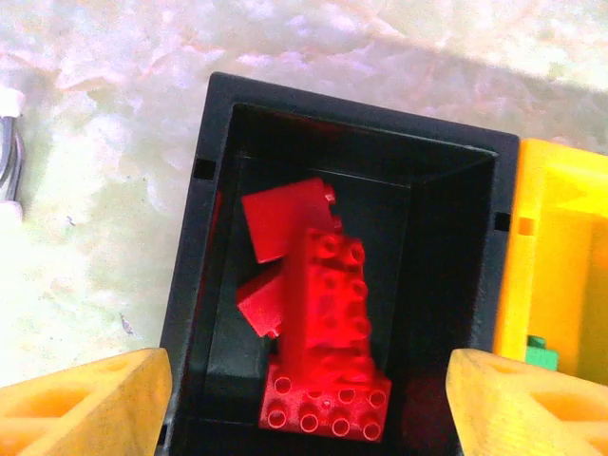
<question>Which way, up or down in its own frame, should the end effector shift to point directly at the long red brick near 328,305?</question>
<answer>Down</answer>
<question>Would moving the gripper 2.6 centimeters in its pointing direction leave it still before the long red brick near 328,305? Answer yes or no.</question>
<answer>Yes</answer>
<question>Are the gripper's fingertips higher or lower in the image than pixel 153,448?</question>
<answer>Higher</answer>
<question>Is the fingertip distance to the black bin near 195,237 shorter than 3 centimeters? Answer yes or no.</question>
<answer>No</answer>
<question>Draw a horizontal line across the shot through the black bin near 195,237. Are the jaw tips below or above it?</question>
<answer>Below</answer>
